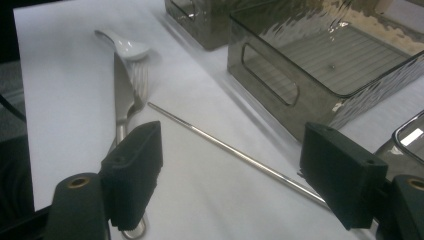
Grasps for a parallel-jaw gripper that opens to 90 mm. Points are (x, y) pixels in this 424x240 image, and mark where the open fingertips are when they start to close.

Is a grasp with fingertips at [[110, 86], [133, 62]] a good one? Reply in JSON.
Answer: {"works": false, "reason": "slips"}

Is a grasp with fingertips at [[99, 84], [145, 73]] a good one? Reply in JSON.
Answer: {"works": true}

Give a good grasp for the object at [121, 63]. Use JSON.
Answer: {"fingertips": [[107, 74], [134, 68]]}

